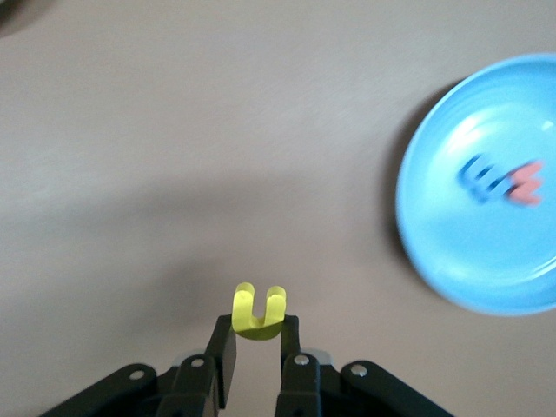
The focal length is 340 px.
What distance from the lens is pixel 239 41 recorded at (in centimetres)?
25.6

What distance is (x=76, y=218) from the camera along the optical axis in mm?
274

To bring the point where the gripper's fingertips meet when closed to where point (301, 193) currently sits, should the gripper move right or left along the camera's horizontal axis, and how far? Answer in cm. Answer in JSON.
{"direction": "right", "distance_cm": 2.8}

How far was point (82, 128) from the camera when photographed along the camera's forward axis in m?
0.263

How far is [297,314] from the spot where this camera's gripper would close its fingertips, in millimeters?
134

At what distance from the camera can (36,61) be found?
0.254 m

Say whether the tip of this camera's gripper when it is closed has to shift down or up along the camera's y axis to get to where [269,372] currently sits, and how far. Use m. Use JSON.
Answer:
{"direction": "down", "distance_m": 0.086}

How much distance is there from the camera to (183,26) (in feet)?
0.832

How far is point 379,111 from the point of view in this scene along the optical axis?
26.7 centimetres

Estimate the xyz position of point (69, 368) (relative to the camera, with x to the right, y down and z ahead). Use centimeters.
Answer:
(-18.5, 14.0, 29.4)

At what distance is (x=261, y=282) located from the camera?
0.286 meters

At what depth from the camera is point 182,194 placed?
0.273m

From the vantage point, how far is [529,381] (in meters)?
0.308

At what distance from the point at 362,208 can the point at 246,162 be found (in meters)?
0.103

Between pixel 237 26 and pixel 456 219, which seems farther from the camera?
pixel 456 219

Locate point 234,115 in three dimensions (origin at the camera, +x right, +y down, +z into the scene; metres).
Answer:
(-0.035, -0.074, 0.265)

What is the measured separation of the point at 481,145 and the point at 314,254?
16.1cm

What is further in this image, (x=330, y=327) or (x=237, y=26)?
(x=330, y=327)

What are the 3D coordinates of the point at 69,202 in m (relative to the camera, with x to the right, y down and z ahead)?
(-0.172, -0.006, 0.272)

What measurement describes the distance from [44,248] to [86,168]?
0.077 metres

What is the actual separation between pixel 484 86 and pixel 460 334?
0.211 meters

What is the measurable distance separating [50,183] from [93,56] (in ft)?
0.349

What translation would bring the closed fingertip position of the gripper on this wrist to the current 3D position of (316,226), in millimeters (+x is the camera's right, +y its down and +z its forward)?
(41, -46, 116)

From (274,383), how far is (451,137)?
25.9cm
